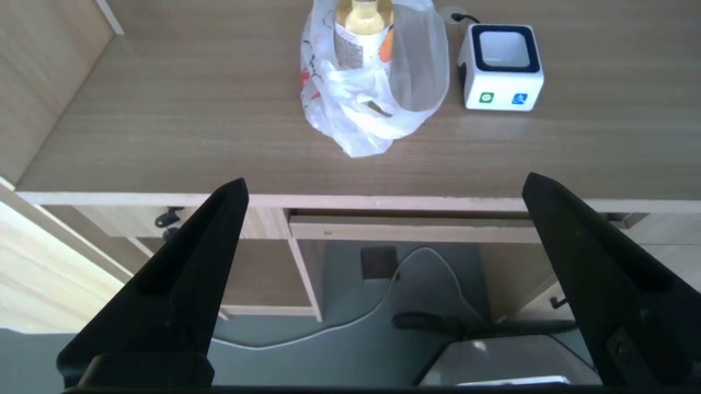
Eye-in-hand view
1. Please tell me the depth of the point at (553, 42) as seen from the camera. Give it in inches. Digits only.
24.3
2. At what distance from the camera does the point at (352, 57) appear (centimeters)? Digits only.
43.3
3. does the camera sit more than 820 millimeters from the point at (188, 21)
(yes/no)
no
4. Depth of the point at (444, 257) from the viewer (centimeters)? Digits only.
115.9
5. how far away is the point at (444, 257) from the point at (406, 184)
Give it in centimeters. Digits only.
77.1
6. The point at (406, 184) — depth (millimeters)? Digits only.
448
